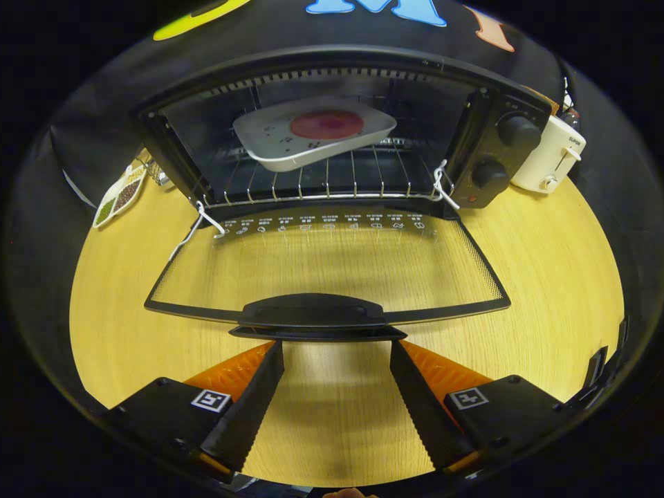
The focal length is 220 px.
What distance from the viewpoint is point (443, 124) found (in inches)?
6.13

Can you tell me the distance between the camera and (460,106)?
0.12m

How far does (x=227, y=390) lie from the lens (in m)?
0.07

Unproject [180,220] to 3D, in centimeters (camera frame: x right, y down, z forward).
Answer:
(-20.9, -4.5, 25.2)

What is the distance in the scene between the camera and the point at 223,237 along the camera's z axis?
0.736 feet

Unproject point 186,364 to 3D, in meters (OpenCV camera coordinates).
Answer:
(-0.141, 0.125, 0.149)

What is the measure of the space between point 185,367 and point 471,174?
34.4 centimetres

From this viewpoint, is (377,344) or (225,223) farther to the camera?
(225,223)

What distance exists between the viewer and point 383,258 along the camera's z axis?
0.20 metres

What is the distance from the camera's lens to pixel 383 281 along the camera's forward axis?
0.626 ft

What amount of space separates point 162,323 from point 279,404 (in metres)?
0.16

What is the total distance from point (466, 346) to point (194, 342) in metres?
0.25

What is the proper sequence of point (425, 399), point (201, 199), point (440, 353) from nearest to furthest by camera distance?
point (425, 399) < point (440, 353) < point (201, 199)

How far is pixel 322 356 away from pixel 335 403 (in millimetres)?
47

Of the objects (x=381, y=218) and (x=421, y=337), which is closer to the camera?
(x=421, y=337)

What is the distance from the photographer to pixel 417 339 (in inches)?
6.21

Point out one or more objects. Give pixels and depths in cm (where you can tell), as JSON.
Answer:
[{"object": "wooden table", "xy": [548, 277]}, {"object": "white toaster", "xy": [548, 162]}, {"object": "food", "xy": [326, 125]}, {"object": "toaster oven", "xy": [500, 149], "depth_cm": 13.1}, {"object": "door handle", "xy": [313, 315]}, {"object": "wire rack", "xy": [320, 183]}]

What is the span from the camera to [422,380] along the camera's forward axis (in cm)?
8.4
